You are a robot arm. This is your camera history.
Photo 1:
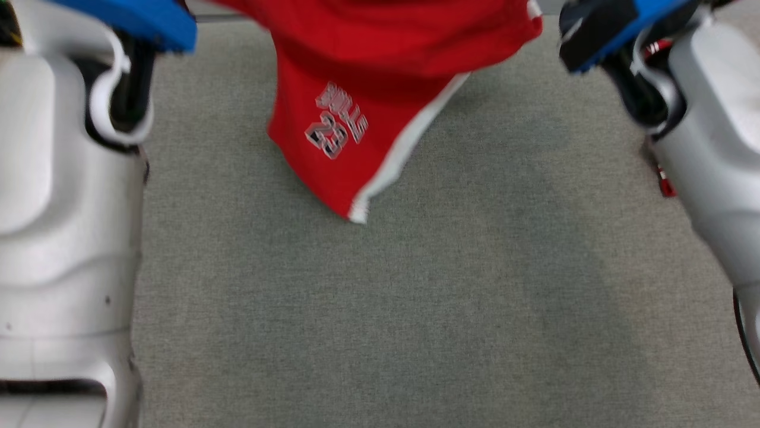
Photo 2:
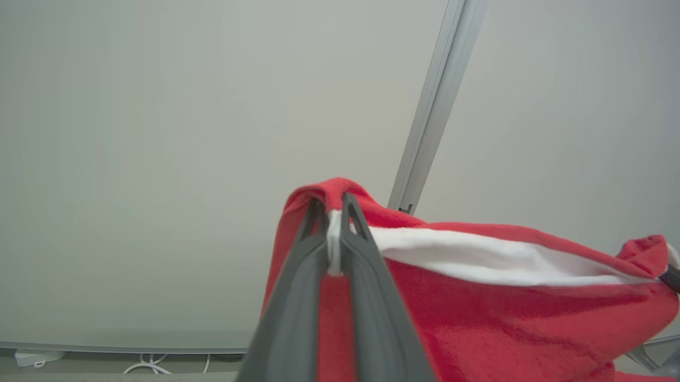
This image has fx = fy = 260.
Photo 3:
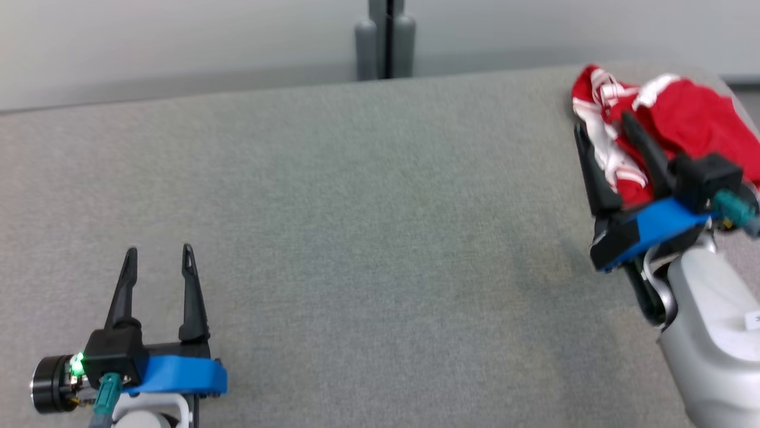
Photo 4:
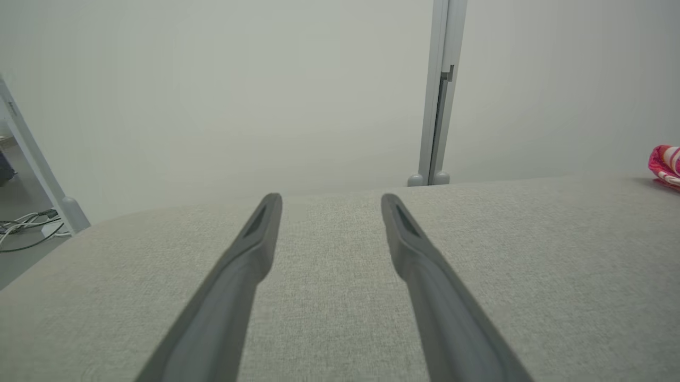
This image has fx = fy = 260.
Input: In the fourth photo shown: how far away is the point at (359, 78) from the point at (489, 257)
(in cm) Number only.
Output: 45.4
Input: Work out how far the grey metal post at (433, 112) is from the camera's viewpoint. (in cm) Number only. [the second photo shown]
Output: 46.6
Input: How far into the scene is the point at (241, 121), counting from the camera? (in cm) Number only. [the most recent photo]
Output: 60.5
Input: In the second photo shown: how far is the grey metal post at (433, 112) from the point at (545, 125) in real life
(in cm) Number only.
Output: 24.9
